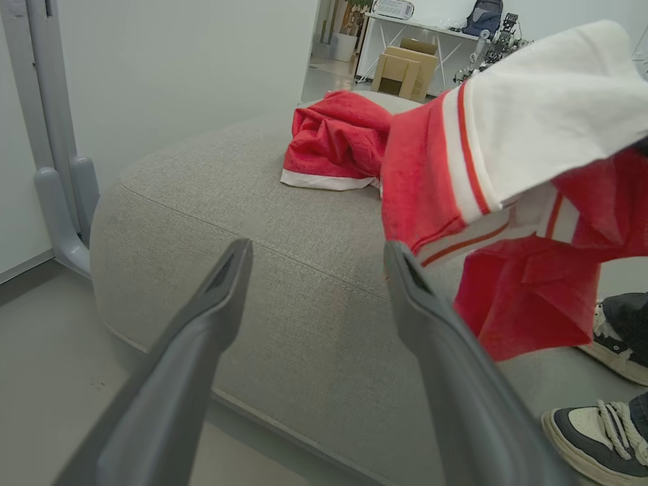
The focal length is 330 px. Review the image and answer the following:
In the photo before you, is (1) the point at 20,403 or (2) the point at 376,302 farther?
(1) the point at 20,403

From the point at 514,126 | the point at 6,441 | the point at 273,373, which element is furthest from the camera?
the point at 6,441

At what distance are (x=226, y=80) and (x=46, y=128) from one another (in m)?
0.48

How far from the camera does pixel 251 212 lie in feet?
1.13

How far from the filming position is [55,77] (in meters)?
0.48

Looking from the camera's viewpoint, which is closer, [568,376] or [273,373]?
[273,373]

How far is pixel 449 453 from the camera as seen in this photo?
0.217ft

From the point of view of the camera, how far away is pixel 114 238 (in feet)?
1.20

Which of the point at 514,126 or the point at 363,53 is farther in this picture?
the point at 363,53

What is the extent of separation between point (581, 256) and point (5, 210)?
28.49 inches

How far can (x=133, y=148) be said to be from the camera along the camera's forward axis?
676 mm

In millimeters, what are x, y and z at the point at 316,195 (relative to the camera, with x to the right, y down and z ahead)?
(-8, -55, 374)

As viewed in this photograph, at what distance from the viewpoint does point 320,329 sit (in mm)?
311

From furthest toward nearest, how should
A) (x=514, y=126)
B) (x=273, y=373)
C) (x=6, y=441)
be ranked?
(x=6, y=441) > (x=273, y=373) > (x=514, y=126)

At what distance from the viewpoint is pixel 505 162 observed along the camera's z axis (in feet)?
0.49

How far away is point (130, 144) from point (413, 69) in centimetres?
247.3

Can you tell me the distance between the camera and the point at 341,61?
15.240 feet

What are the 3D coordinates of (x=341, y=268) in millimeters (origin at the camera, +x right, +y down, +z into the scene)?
(17, 24, 316)

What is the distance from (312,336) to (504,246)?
18.0 centimetres

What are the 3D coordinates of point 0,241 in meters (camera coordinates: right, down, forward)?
(-0.526, -0.002, 0.493)

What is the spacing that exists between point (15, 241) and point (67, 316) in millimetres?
156

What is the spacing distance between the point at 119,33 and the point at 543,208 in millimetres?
700

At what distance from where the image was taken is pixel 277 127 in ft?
1.75
